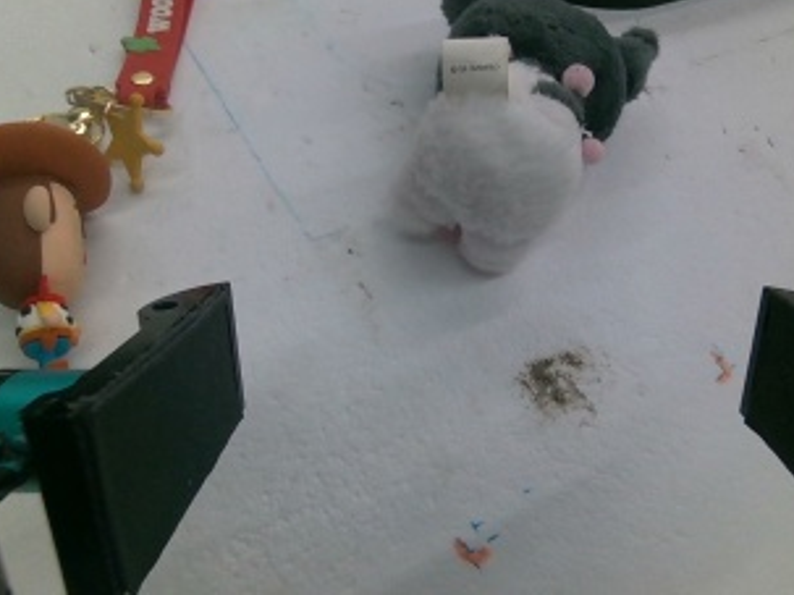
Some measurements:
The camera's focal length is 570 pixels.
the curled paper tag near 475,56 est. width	1.6 centimeters.
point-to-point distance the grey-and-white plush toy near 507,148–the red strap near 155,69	14.5 centimeters.
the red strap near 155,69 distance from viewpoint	21.1 centimeters.
